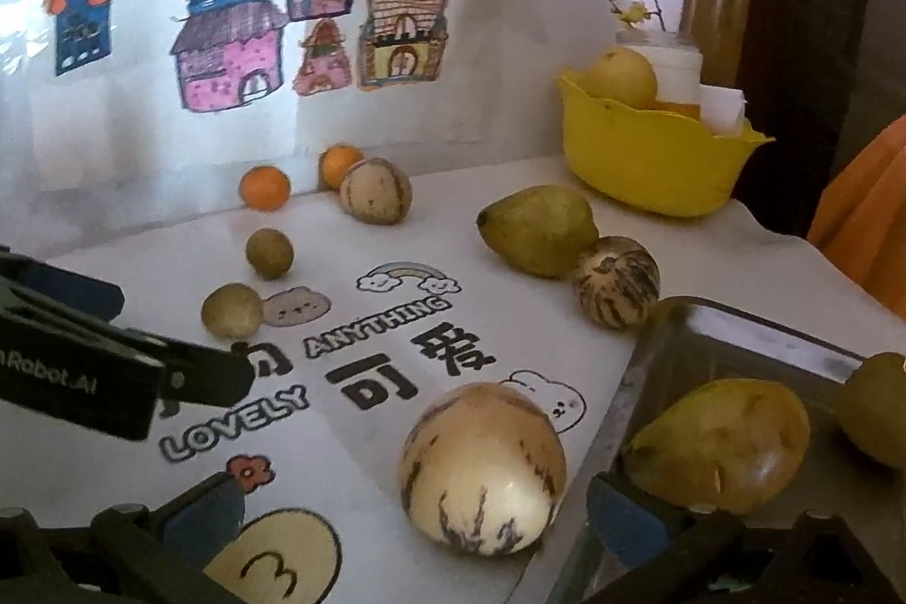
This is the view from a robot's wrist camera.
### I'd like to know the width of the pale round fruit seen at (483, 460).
Something like 49 millimeters.

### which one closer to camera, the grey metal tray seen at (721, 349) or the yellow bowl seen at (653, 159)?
It's the grey metal tray.

